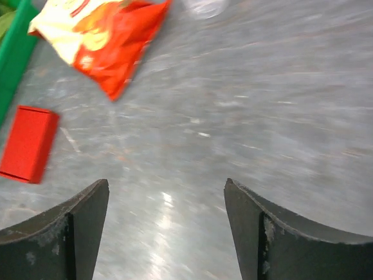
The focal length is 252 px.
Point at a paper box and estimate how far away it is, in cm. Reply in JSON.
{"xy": [28, 143], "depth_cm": 43.3}
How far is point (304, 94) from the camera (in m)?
0.33
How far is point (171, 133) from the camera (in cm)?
38.3
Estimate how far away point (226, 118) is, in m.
0.36
